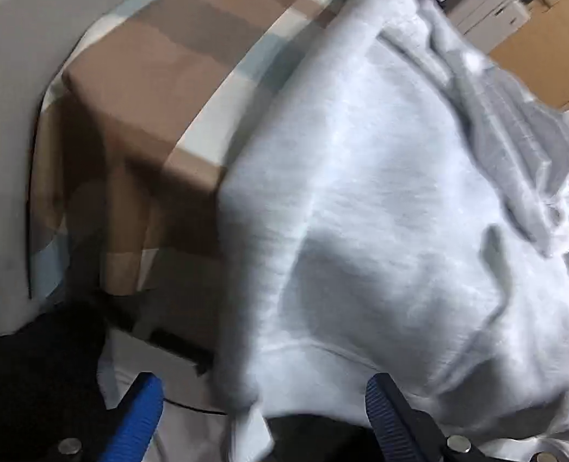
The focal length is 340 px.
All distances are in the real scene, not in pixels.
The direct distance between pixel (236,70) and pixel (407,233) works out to 5.2 inches.
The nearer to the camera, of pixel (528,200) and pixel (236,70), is pixel (236,70).
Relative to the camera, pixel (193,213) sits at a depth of 6.5 inches.
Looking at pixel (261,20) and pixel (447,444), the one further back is pixel (261,20).
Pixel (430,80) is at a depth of 10.3 inches.
